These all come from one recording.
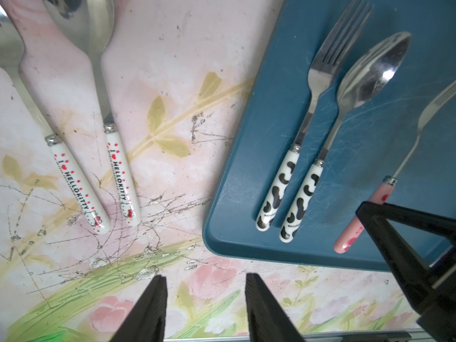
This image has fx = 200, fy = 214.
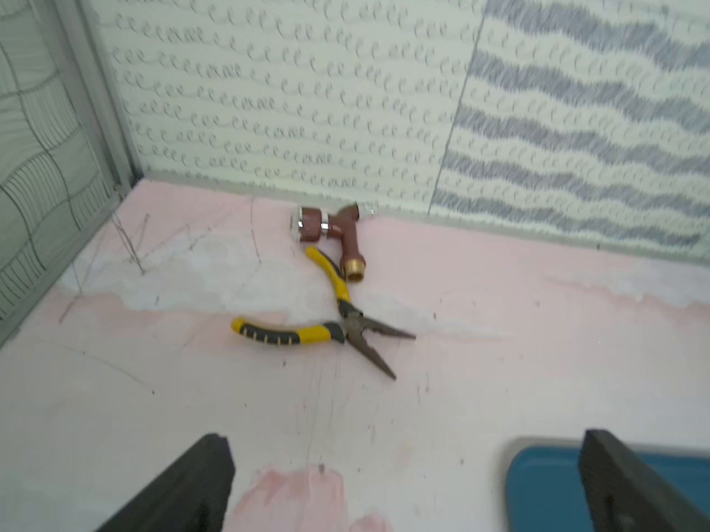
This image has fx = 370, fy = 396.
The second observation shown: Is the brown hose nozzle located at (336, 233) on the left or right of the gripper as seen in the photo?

left

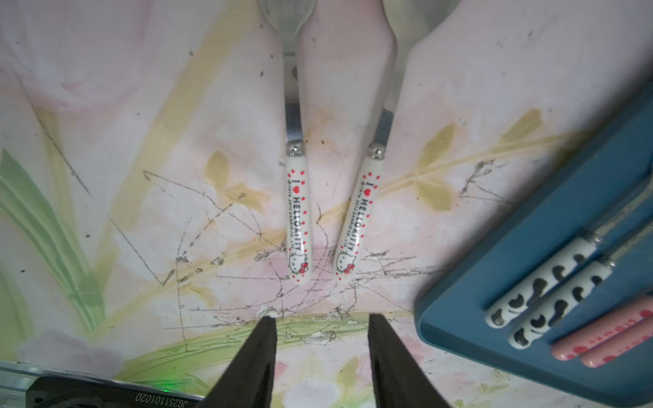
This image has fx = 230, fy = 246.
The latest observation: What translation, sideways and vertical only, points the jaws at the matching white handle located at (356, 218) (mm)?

18 to the right / 24 up

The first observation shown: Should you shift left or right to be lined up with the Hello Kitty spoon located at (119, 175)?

left

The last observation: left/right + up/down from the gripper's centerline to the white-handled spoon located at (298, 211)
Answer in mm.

13 to the left / 29 up

